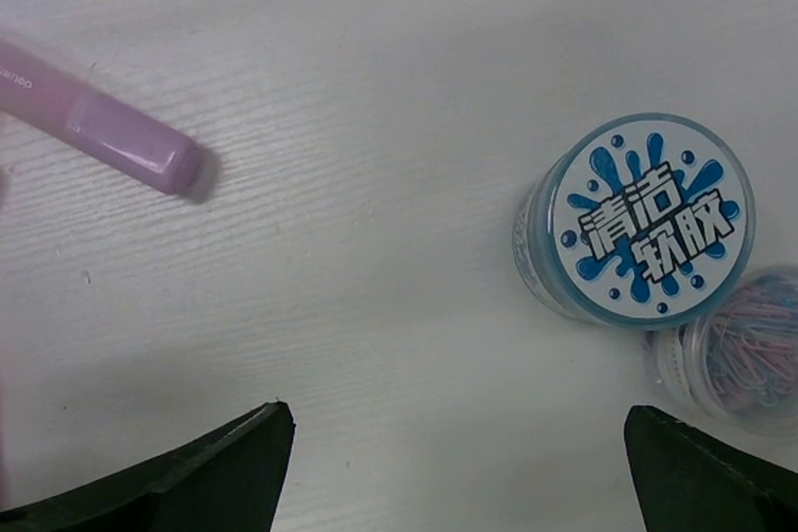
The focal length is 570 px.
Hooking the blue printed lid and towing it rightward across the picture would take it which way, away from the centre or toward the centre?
away from the centre

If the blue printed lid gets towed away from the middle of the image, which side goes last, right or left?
left

